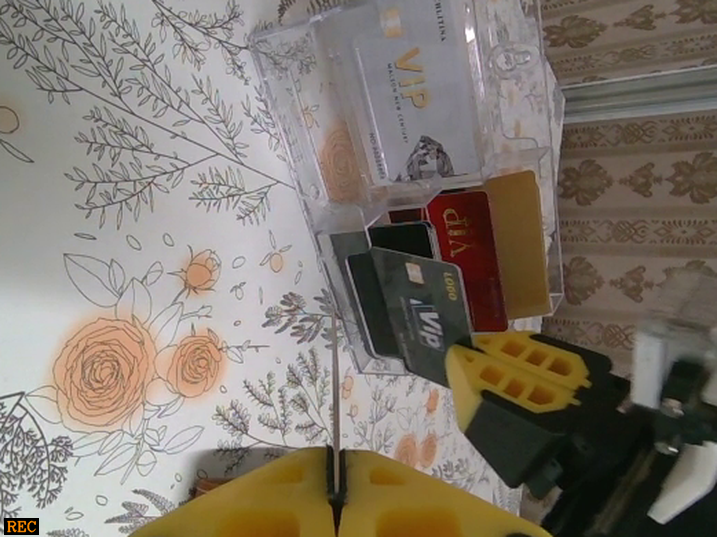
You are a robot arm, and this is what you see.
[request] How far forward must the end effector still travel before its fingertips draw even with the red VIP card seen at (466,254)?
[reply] The red VIP card seen at (466,254) is 19.4 centimeters ahead.
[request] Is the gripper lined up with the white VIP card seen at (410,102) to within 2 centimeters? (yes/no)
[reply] No.
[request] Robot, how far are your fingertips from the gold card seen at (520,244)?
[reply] I'd put it at 22.5 centimeters.
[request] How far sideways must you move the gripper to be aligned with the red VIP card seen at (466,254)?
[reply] 7.2 centimeters right, more or less.
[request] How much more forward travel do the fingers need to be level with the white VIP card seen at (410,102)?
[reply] 19.2 centimeters along the approach axis.
